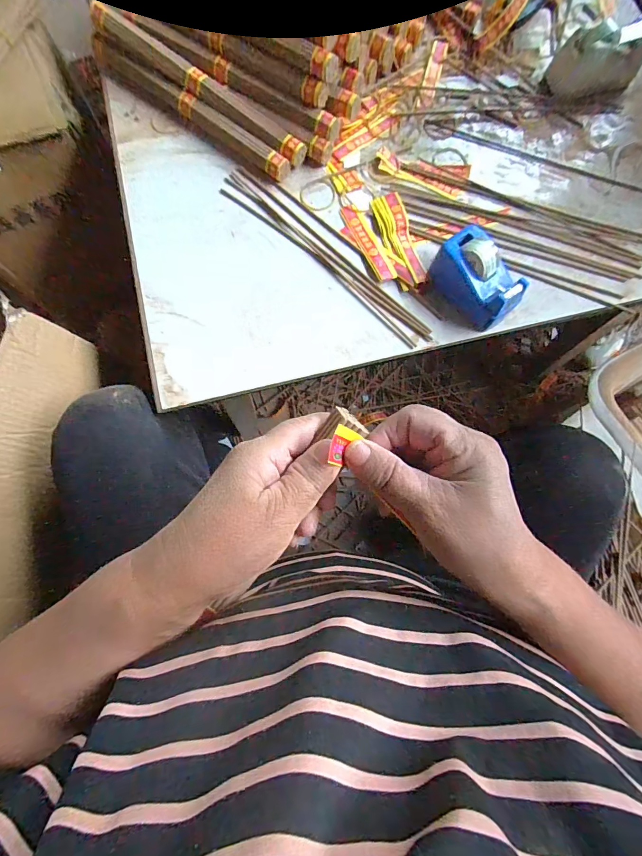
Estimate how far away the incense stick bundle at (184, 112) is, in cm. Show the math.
Edges: (93, 48), (286, 176)
True span ≈ 29.5 cm
Span in the image = √((286 − 93)² + (176 − 48)²) = 232 px
Focal length ≈ 380 px
Depth = focal length × true span / span in the image = 380 × 29.5 / 232 = 48.3 cm
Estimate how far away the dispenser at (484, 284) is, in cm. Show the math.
Edges: (443, 242), (509, 312)
True span ≈ 10.6 cm
Span in the image = √((509 − 443)² + (312 − 242)²) = 96 px
Depth = focal length × true span / span in the image = 380 × 10.6 / 96 = 42.0 cm
